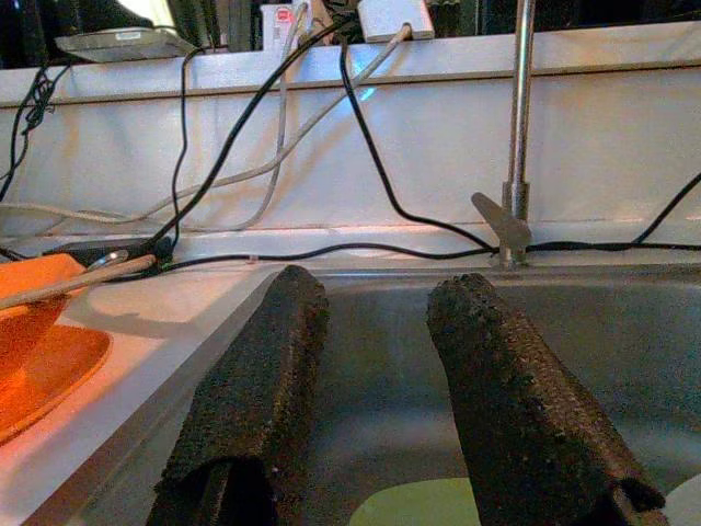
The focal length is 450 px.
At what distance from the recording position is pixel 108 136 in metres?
0.536

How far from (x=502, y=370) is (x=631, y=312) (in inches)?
17.01

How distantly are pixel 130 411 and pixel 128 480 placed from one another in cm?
5.9

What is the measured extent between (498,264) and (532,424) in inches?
17.13

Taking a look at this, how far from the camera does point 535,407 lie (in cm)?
6.4

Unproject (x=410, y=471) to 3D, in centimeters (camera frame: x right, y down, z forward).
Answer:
(5.9, 21.1, 42.7)

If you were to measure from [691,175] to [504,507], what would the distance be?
22.07 inches

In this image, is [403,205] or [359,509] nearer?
[359,509]

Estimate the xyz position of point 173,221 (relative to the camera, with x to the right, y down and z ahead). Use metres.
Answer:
(-0.197, -0.038, 0.487)

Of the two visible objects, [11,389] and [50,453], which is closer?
[50,453]

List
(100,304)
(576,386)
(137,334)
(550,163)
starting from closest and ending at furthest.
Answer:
(576,386), (137,334), (100,304), (550,163)

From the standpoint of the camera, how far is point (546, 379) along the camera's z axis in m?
0.066

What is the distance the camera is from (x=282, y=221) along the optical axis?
540 mm

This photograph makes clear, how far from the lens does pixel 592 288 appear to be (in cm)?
42.5

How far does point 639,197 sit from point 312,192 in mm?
376

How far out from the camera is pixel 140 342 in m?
0.325

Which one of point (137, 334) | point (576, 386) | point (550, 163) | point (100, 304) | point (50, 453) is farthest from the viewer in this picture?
point (550, 163)

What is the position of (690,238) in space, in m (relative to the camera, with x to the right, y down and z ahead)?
(0.388, -0.020, 0.494)

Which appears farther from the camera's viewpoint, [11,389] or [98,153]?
[98,153]

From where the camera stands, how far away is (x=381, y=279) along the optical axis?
0.456 meters

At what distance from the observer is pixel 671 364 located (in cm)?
41.9

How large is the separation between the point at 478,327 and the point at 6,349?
233 mm

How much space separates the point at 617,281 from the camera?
0.423m
